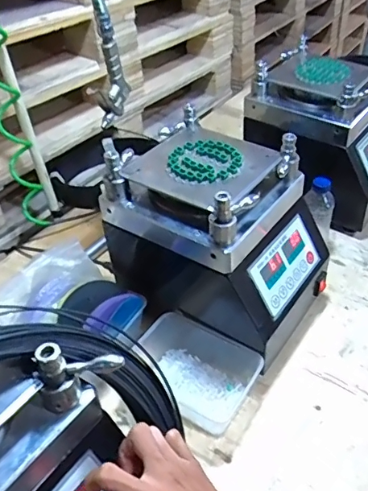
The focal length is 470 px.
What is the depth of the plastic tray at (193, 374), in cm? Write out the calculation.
Edges: (140, 338), (246, 397)
Real size ≈ 17.6 cm
Size in pixels = √((246 - 140)² + (397 - 338)²) = 121 px
Depth = focal length · real size / size in pixels = 470 · 17.6 / 121 = 68.4 cm
